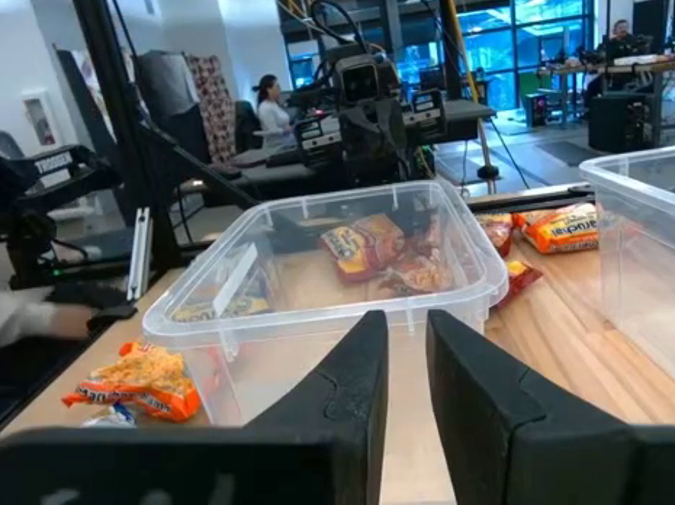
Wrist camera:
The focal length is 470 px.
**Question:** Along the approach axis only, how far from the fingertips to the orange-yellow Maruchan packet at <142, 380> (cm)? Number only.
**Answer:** 23.5

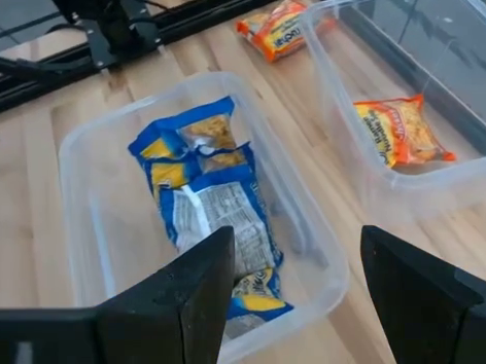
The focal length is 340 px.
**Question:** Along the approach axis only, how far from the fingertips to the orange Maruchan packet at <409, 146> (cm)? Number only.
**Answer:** 29.4

